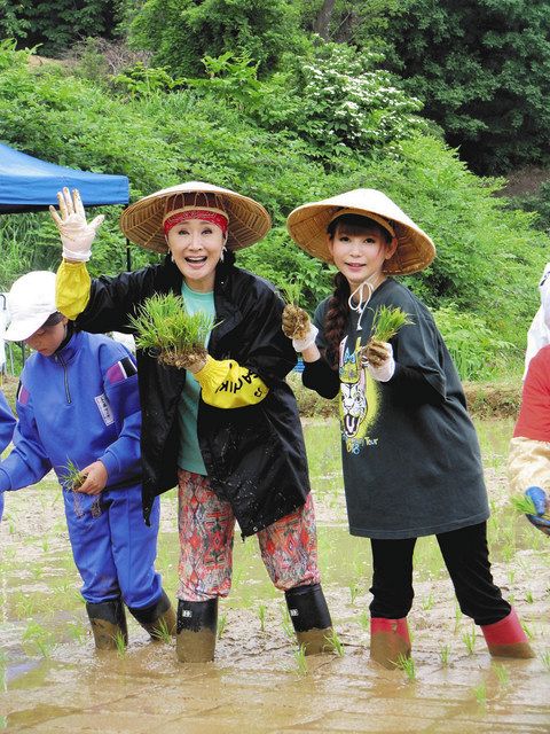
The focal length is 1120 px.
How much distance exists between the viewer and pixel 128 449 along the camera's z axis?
427 centimetres

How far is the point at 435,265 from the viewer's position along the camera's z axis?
1662 centimetres

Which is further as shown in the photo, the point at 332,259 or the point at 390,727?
the point at 332,259

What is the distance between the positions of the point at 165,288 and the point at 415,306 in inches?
38.0

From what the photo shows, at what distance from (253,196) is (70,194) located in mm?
12416

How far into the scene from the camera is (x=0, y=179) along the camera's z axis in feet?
32.7

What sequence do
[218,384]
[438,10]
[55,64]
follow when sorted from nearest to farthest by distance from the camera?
[218,384]
[55,64]
[438,10]

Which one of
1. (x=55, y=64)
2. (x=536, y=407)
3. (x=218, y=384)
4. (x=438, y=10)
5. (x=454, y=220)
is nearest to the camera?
(x=536, y=407)

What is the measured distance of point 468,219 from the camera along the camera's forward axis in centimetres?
1828

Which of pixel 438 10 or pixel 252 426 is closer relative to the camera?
pixel 252 426

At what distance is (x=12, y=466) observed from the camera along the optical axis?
439cm

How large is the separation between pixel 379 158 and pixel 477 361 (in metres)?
6.17

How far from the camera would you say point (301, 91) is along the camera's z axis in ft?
65.1

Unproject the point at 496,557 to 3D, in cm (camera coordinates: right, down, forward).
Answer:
(117, 100, 593)

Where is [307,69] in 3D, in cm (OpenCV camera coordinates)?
(56, -512, 1936)

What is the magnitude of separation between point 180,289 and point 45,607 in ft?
6.27

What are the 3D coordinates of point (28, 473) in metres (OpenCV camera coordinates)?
(-0.98, 0.42, 4.45)

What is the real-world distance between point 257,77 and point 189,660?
19.3 m

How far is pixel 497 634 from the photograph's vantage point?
4055mm

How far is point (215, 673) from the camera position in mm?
4117

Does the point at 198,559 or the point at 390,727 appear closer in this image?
the point at 390,727

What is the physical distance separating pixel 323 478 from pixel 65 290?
4.61 m

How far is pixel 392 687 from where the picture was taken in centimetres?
387
